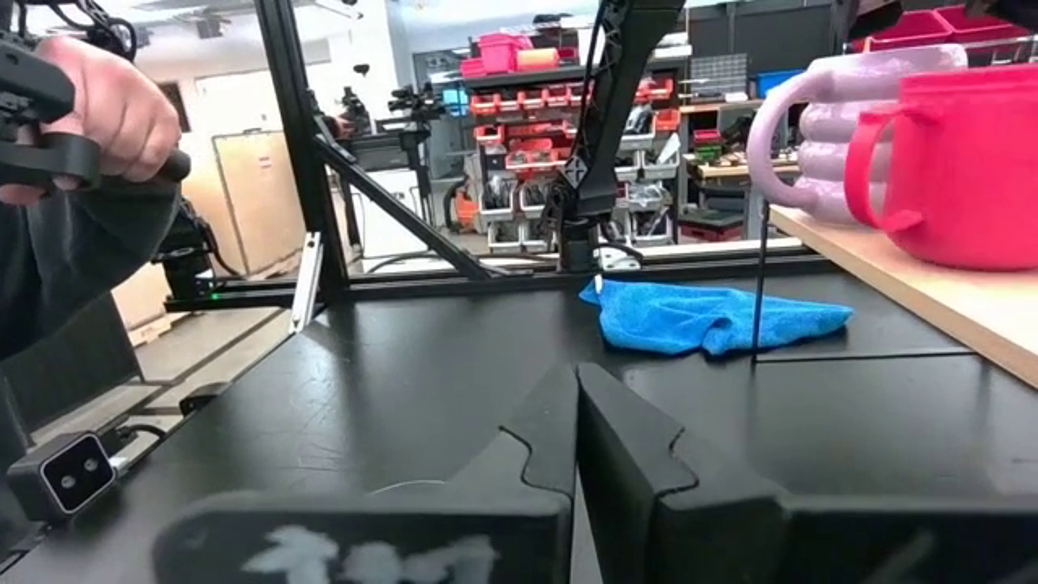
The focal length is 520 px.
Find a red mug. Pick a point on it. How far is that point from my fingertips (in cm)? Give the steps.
Where the fingertips would meet: at (572, 381), depth ~ 10.9 cm
Red mug: at (957, 218), depth ~ 23.9 cm
Forward = object depth - fingertip depth = 23.9 - 10.9 = 13.0 cm
Right of the fingertips ~ 19.2 cm
Down from the fingertips ~ -5.3 cm
Total distance = sqrt(forward**2 + right**2 + down**2) = sqrt(13.0**2 + 19.2**2 + (-5.3)**2) = 23.8 cm
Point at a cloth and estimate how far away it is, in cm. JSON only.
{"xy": [665, 318], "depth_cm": 55.0}
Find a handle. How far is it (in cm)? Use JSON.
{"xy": [802, 88], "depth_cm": 32.5}
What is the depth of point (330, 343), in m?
0.624
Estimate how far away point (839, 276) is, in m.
0.680
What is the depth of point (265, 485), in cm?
37.6
